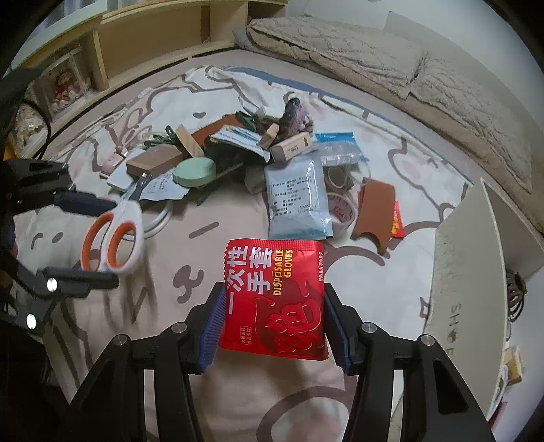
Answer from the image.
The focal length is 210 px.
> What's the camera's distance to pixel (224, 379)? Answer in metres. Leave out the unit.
0.146
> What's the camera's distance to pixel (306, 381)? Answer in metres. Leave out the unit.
0.151
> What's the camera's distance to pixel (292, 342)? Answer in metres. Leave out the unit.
0.104
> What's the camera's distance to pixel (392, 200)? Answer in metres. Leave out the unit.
0.250
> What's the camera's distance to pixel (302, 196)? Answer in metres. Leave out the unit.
0.208
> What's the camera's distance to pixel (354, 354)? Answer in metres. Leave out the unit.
0.068
